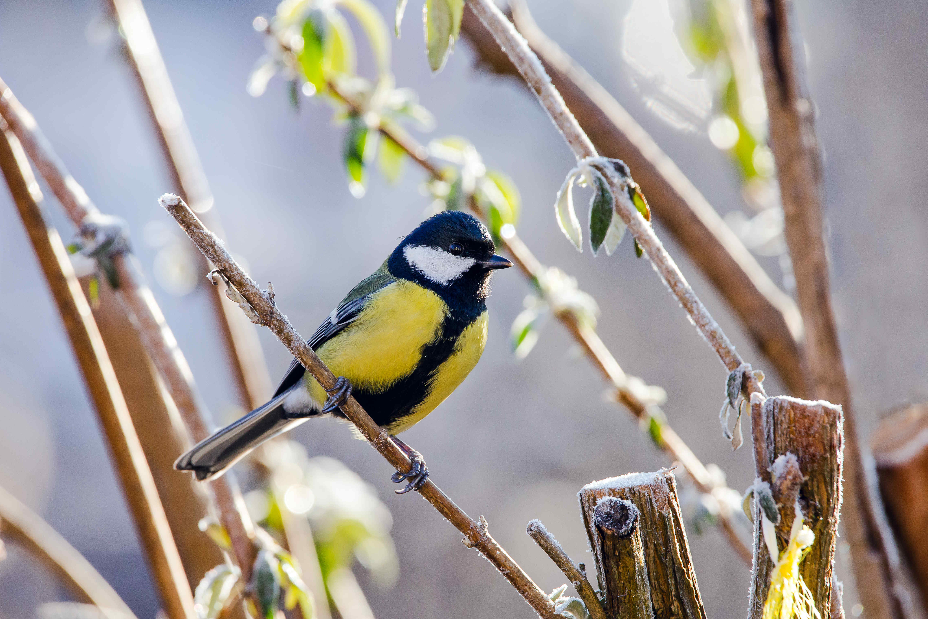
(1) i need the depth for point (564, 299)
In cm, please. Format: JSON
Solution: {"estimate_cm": 31.5}
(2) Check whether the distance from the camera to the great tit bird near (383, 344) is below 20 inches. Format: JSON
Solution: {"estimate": true}
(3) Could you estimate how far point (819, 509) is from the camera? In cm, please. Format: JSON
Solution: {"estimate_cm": 20.1}
